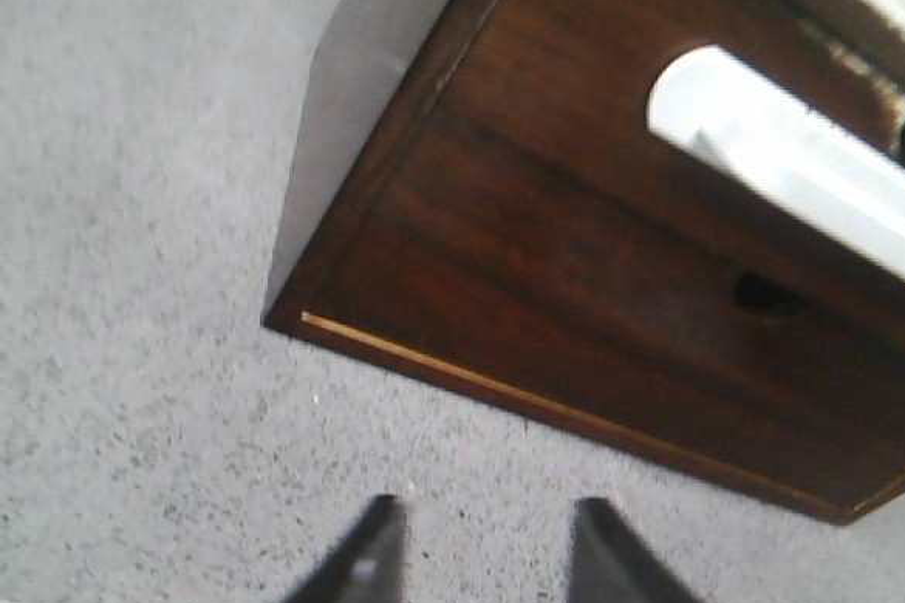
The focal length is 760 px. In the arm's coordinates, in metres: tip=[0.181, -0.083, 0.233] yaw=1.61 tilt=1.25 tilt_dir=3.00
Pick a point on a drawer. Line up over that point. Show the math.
Drawer: pixel (517, 249)
Spot straight below the gripper: below the picture
Error right in the picture: about 0.040 m
Error up in the picture: about 0.170 m
Picture right, in the arm's axes = (cos(yaw), sin(yaw)) = (cos(1.61), sin(1.61)) = (-0.039, 0.999)
Picture up, in the arm's axes = (-sin(yaw), cos(yaw)) = (-0.999, -0.039)
Move = error right * picture right + error up * picture up = 0.040 * (-0.039, 0.999) + 0.170 * (-0.999, -0.039) = (-0.171, 0.033) m
Target = tip + move = (0.181, -0.083) + (-0.171, 0.033) = (0.010, -0.050) m
Length of the move = sqrt((-0.171)^2 + 0.033^2) = 0.174 m
Lined up before moving (within 0.02 m)? 0.174 >= 0.02, so no
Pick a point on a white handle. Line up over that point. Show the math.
White handle: pixel (723, 113)
Spot straight below the gripper: below the picture
Error right in the picture: about 0.070 m
Error up in the picture: about 0.168 m
Picture right, in the arm's axes = (cos(yaw), sin(yaw)) = (cos(1.61), sin(1.61)) = (-0.039, 0.999)
Picture up, in the arm's axes = (-sin(yaw), cos(yaw)) = (-0.999, -0.039)
Move = error right * picture right + error up * picture up = 0.070 * (-0.039, 0.999) + 0.168 * (-0.999, -0.039) = (-0.171, 0.063) m
Target = tip + move = (0.181, -0.083) + (-0.171, 0.063) = (0.010, -0.020) m
Length of the move = sqrt((-0.171)^2 + 0.063^2) = 0.182 m
Lined up before moving (within 0.02 m)? 0.182 >= 0.02, so no
